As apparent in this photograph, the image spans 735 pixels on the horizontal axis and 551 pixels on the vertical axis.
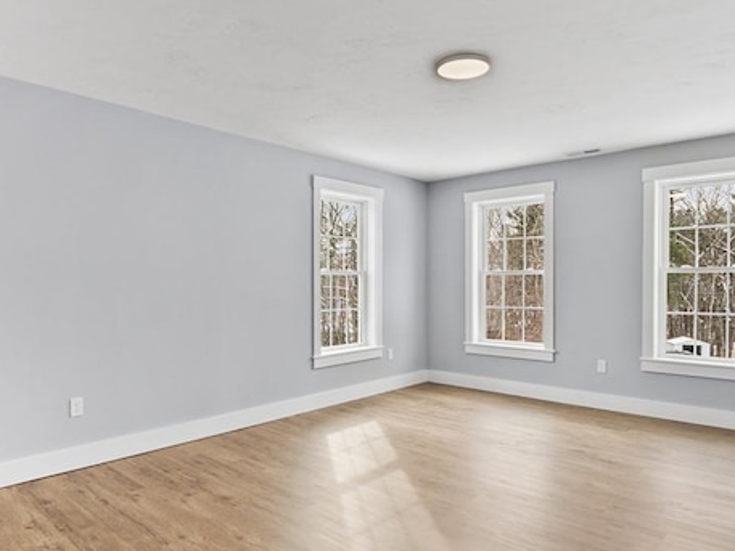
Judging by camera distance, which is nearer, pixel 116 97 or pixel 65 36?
pixel 65 36

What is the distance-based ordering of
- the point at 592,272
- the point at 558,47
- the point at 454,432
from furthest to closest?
the point at 592,272, the point at 454,432, the point at 558,47

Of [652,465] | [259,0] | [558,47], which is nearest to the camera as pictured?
[259,0]

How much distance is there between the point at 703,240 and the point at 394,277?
3102 millimetres

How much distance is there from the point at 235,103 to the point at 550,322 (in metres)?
3.77

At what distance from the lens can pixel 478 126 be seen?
440 cm

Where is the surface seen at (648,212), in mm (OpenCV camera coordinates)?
(2618, -571, 5028)

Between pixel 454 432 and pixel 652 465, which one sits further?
pixel 454 432

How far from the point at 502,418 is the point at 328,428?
1608 millimetres

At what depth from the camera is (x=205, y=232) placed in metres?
4.44

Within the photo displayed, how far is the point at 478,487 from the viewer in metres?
3.18

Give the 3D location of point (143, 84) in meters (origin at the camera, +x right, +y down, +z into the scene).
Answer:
(-1.44, -1.22, 3.56)

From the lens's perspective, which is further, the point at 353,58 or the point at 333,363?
the point at 333,363

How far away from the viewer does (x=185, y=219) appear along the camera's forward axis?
4.31 m

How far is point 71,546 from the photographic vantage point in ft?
8.06

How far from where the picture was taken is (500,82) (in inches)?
137

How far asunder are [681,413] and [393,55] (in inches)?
159

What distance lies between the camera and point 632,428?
4525 millimetres

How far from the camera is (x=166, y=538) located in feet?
8.30

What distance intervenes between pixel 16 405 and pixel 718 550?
13.1 feet

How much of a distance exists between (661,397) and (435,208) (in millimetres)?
3301

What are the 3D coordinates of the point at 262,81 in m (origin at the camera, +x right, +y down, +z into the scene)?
(-0.66, -1.21, 3.48)

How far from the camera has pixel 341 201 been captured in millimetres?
5898
